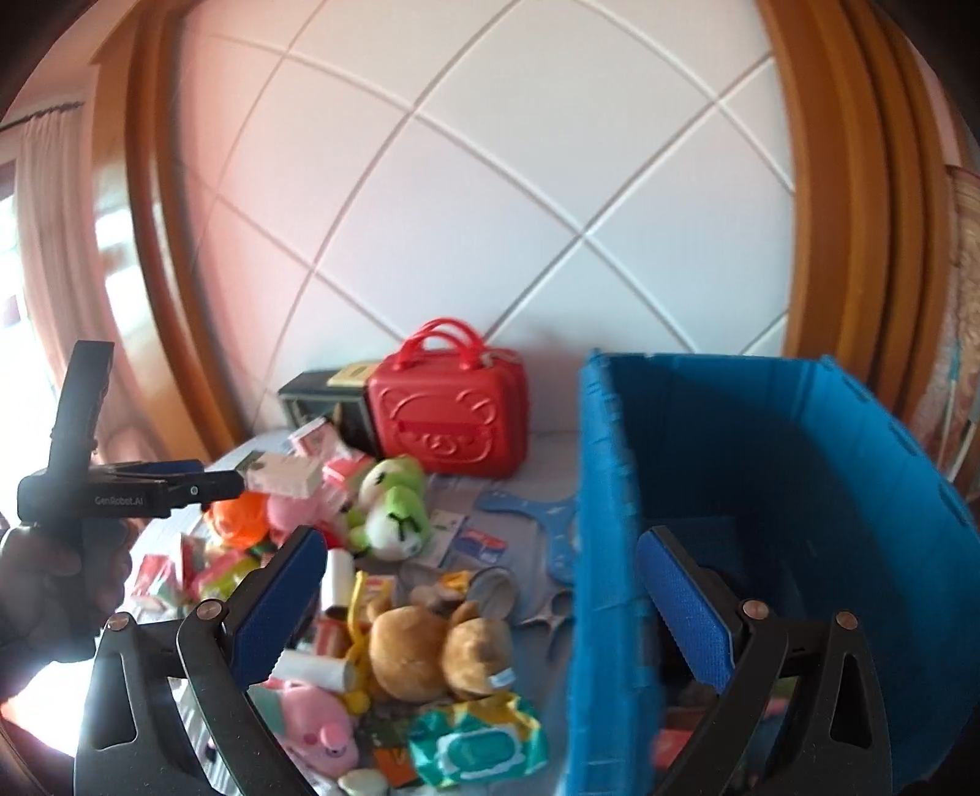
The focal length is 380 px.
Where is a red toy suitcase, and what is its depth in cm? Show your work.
Position in the image: (451, 407)
Edge pixels: (367, 388), (528, 404)
Span in pixels = √((528 − 367)² + (404 − 388)²) = 162 px
Real span ≈ 30.4 cm
Depth = focal length × real span / span in pixels = 380 × 30.4 / 162 = 71.3 cm
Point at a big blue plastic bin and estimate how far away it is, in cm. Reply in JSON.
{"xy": [791, 418], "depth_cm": 45.5}
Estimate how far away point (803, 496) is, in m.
0.43
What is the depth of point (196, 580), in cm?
48.7
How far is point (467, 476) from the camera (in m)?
0.76
